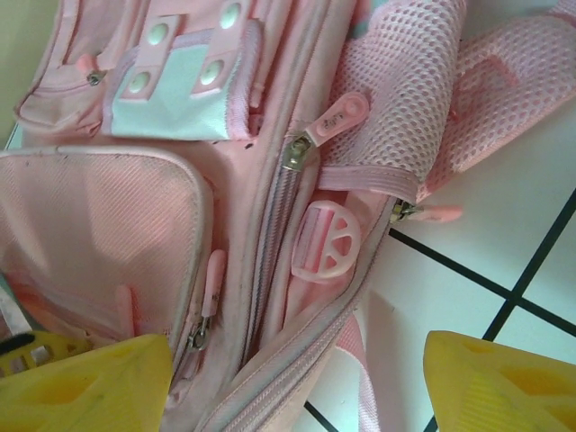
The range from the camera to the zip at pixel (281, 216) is 14.7 cm.
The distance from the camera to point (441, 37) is 13.1 cm.
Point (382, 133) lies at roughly 13.6 cm from the camera.
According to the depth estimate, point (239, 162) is 16.1 cm from the camera.
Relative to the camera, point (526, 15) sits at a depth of 16.2 cm.
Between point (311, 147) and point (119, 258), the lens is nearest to point (311, 147).
